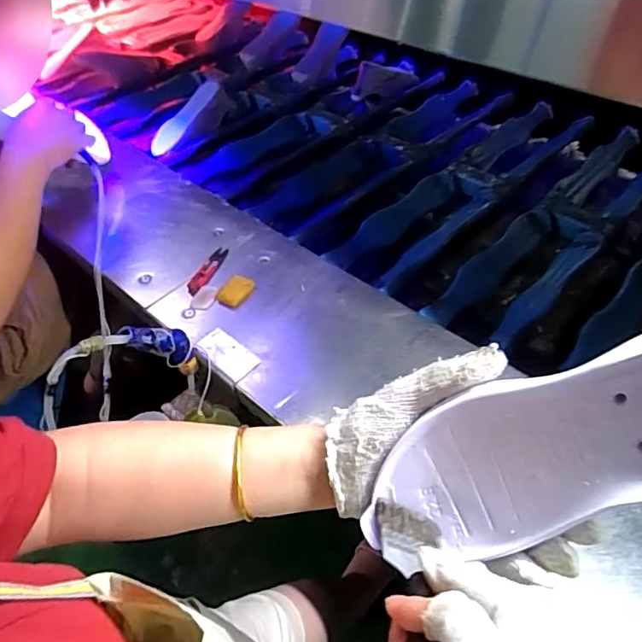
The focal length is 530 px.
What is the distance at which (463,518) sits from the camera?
313mm

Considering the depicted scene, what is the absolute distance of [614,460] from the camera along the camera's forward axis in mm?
268

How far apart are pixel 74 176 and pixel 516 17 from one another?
0.90 m

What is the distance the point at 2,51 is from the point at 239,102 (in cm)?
69.5

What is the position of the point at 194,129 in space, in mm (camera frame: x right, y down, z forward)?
(-281, -424, 1179)

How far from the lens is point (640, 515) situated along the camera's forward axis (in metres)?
0.51

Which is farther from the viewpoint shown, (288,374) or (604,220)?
(604,220)

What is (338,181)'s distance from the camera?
3.542ft

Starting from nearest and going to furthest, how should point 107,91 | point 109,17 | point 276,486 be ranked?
point 276,486 → point 107,91 → point 109,17

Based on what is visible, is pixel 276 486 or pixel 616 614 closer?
pixel 276 486

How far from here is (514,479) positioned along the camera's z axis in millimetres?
295

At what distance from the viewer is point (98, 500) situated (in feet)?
1.09

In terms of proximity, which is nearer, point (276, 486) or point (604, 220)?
point (276, 486)

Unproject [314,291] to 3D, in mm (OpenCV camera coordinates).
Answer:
(-9, -41, 750)

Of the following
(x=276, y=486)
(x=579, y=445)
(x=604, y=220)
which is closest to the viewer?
(x=579, y=445)

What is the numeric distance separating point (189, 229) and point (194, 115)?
1.403ft

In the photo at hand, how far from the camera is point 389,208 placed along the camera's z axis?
96.6 centimetres

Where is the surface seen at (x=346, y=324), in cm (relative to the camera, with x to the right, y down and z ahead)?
(3.3, 0.5, 70.1)

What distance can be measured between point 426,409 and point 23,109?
2.638 feet

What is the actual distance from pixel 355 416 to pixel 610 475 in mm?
141

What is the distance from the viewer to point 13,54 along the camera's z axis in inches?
57.02

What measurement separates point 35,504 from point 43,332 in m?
0.70

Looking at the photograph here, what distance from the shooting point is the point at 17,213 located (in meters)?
0.71
